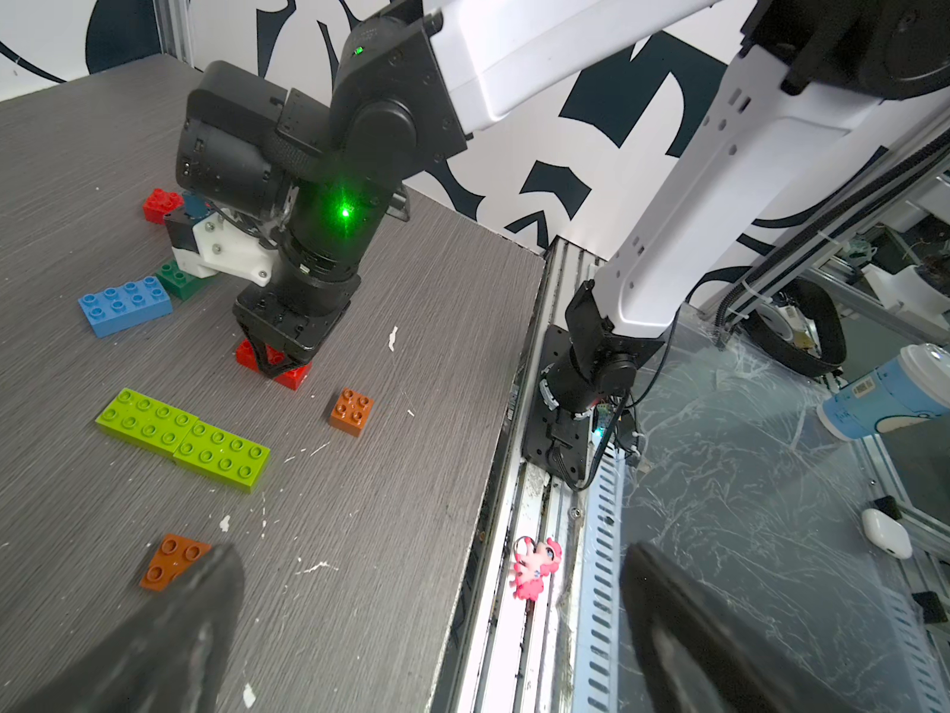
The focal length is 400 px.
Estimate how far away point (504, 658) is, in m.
0.32
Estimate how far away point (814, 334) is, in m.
0.75
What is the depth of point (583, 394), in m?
0.43
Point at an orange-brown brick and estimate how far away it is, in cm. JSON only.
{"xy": [179, 551], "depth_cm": 27.6}
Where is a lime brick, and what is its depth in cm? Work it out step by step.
Location: (135, 419)
Endpoints: (107, 407), (184, 437)
Span in pixels = sqrt((184 - 107)^2 + (437 - 407)^2) = 83 px
Physical span ≈ 6.2 cm
Distance = focal length * physical span / span in pixels = 400 * 6.2 / 83 = 29.9 cm
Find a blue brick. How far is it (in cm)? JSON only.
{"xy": [135, 303], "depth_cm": 36.9}
